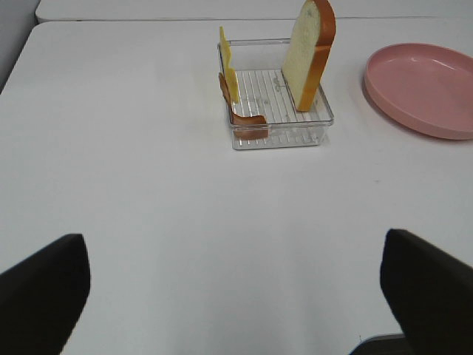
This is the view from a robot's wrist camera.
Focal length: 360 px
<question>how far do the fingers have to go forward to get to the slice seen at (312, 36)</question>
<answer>approx. 391 mm</answer>
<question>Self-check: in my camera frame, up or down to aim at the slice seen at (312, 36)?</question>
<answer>up</answer>
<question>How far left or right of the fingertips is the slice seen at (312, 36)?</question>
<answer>right by 105 mm</answer>
